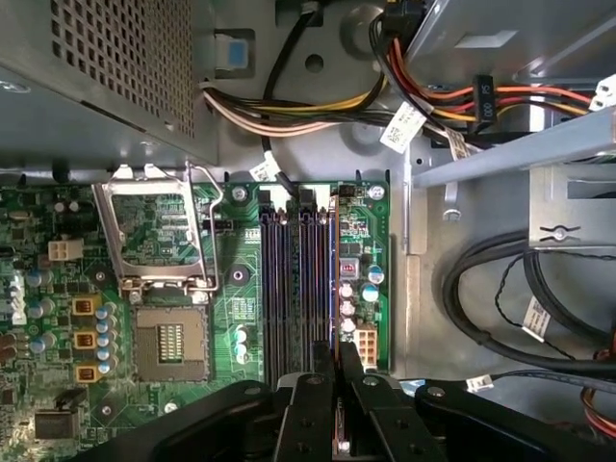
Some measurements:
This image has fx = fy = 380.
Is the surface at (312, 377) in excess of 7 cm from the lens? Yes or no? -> yes
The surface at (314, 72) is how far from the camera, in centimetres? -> Close to 20.6 cm.
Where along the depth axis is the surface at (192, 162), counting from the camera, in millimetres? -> Estimated at 176 mm.
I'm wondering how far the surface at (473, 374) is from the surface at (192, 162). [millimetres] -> Straight line: 192 mm.
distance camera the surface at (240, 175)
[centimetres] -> About 20.8 cm from the camera.
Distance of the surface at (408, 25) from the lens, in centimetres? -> The camera is 14.0 cm from the surface at (408, 25).
